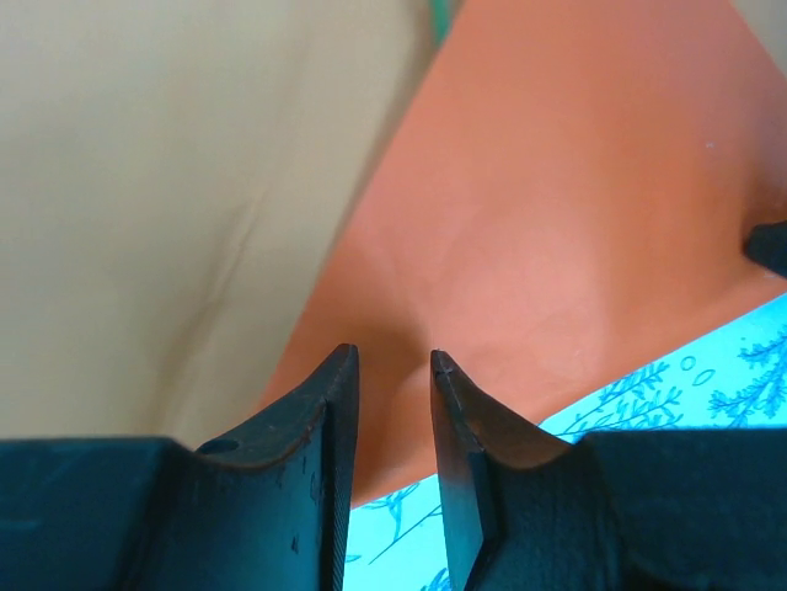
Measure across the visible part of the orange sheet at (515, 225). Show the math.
True size ≈ 12.9 cm
Endpoints: (433, 68), (600, 386)
Apparent size = sqrt((600 - 433)^2 + (386 - 68)^2) = 359 px
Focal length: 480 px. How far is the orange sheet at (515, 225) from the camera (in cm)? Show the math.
Depth = focal length * true size / apparent size = 480 * 12.9 / 359 = 17.2 cm
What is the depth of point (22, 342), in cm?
12.8
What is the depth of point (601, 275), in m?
0.177
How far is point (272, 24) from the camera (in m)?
0.136
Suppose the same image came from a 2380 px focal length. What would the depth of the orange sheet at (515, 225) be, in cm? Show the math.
Depth = focal length * true size / apparent size = 2380 * 12.9 / 359 = 85.5 cm
